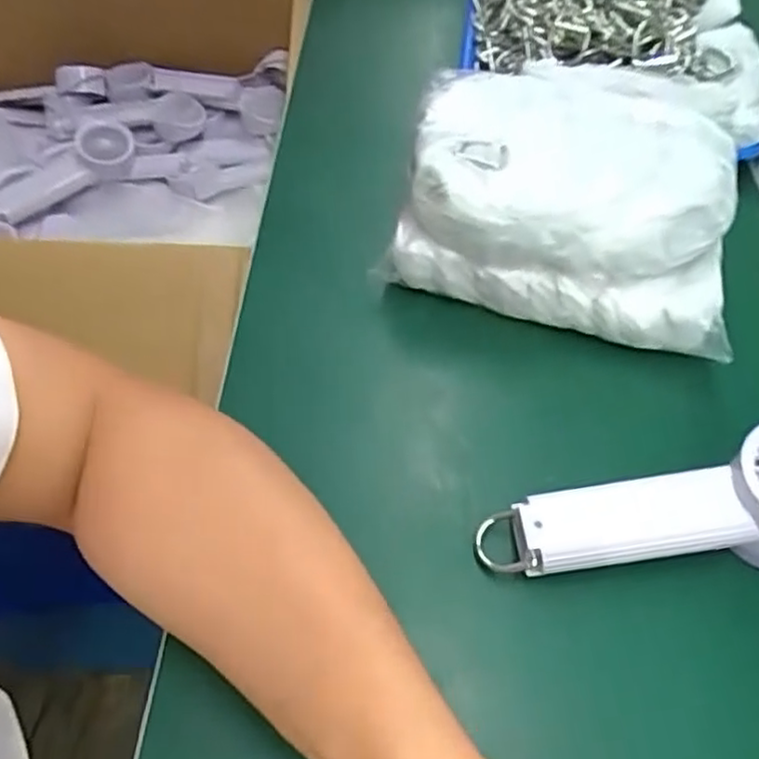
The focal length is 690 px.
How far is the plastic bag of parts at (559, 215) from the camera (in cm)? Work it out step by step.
Edge pixels: (382, 262), (732, 352)
True span ≈ 25.3 cm
Apparent span = √((732 − 382)² + (352 − 262)²) = 361 px
Depth = focal length × true span / apparent span = 690 × 25.3 / 361 = 48.4 cm
